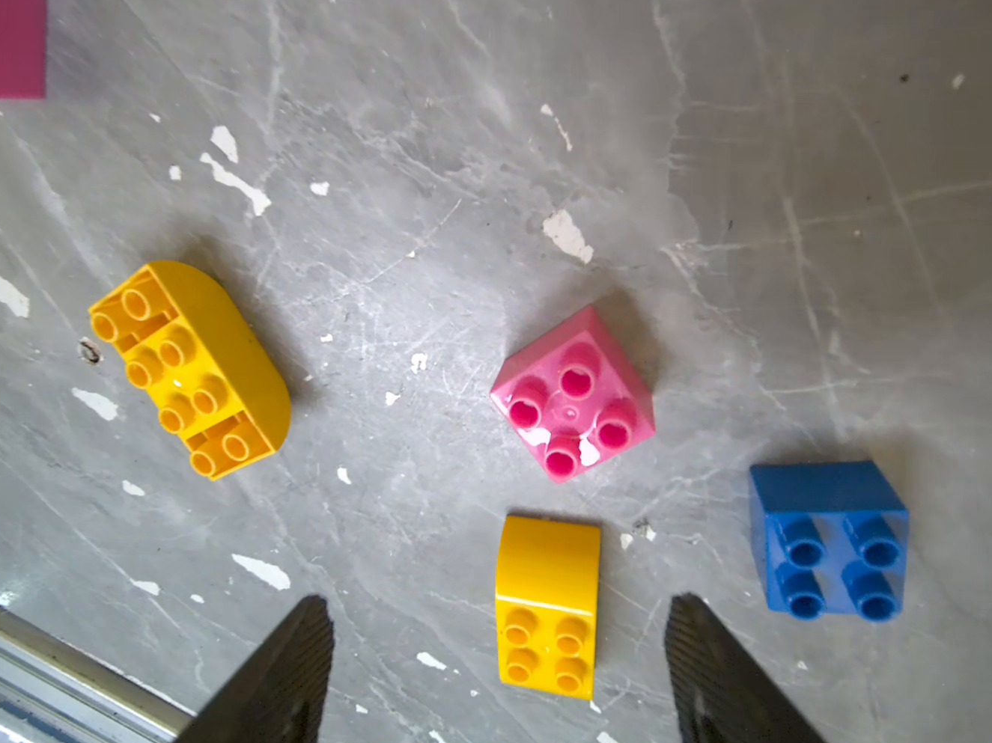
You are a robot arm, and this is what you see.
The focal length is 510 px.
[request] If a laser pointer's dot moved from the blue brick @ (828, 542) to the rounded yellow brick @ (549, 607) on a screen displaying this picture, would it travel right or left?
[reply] left
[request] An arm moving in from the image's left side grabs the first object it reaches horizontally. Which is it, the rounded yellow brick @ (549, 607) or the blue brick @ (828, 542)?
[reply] the rounded yellow brick
